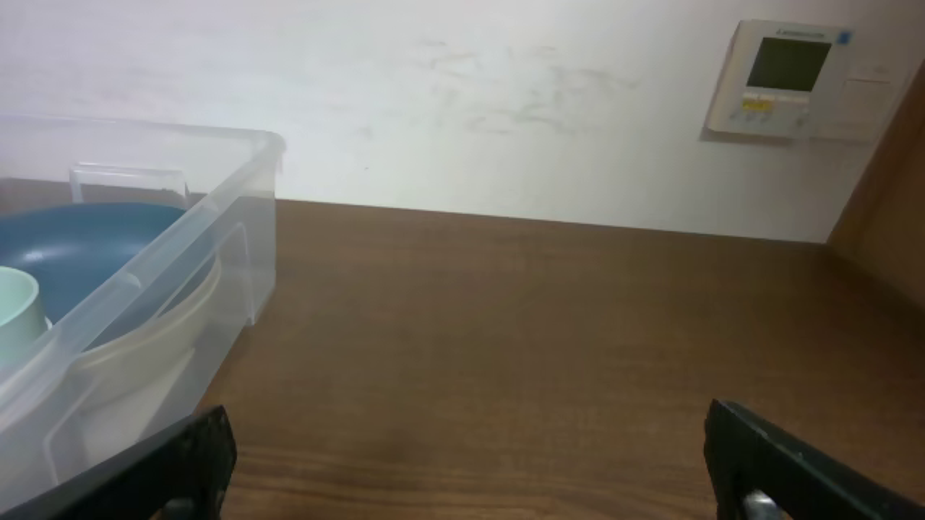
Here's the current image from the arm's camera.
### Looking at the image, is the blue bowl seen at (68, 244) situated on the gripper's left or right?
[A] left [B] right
[A]

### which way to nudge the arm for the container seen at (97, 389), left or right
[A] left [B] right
[A]

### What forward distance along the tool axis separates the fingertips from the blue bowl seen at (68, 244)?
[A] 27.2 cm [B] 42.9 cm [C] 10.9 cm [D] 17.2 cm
[A]

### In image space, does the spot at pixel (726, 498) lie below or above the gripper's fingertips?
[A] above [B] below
[B]

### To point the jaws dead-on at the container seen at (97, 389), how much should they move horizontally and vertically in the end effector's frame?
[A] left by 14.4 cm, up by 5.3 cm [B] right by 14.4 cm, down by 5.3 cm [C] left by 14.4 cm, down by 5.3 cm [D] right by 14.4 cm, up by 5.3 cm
[C]

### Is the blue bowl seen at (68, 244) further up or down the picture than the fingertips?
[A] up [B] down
[A]

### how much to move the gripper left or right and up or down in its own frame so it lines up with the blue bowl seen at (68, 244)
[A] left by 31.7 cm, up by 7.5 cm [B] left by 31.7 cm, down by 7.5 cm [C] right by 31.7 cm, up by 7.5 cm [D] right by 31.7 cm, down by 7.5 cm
[B]

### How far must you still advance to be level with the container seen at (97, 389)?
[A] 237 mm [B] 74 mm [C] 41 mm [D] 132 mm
[B]

